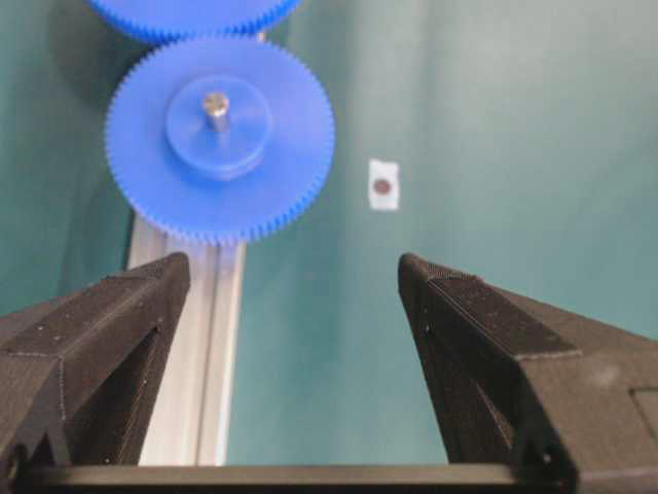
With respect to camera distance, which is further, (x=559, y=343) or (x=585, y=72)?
(x=585, y=72)

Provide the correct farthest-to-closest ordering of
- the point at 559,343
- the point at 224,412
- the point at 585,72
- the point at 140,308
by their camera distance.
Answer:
the point at 585,72 > the point at 224,412 > the point at 140,308 > the point at 559,343

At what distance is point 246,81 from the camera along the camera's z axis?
0.37 meters

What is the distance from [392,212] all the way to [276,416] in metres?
0.15

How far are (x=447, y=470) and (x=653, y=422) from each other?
3.1 centimetres

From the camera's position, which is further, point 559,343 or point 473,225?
point 473,225

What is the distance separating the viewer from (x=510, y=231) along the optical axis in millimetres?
427

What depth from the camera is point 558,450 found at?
8.7 cm

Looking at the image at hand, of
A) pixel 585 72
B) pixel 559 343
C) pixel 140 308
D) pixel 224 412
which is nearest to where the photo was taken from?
pixel 559 343

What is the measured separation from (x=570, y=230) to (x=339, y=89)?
0.18 metres

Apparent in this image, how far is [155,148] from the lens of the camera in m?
0.36

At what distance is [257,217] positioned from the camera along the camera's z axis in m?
0.36

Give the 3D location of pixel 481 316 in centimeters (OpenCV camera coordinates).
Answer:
(2.8, 1.3, 11.3)

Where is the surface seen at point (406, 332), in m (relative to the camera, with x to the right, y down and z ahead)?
(0.054, 0.055, 0.400)

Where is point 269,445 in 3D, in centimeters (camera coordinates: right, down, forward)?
(-2.7, 11.5, 37.3)

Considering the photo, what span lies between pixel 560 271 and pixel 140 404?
34.6 centimetres

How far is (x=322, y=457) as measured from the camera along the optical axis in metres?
0.37

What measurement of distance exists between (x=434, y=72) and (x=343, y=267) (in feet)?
0.52

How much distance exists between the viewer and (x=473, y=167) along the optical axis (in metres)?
0.44

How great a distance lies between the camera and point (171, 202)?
35.9 centimetres

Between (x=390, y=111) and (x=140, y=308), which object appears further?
(x=390, y=111)

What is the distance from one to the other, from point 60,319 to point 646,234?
0.41 m

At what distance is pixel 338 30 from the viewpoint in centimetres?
46.7
